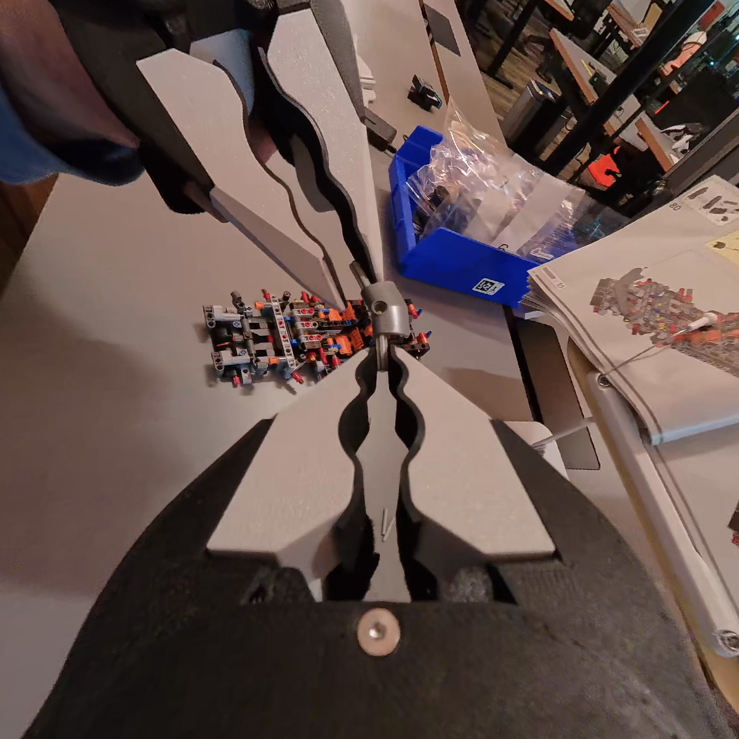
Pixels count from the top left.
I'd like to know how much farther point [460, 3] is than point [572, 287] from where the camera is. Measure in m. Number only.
3.21

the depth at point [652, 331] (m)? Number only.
0.30

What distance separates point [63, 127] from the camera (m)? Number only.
0.20

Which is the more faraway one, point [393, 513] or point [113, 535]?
point [393, 513]

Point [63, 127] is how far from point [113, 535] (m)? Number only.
0.26

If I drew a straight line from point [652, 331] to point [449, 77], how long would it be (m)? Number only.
1.00

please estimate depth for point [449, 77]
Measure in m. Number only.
0.97

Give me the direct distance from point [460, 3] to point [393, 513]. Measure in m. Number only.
4.94

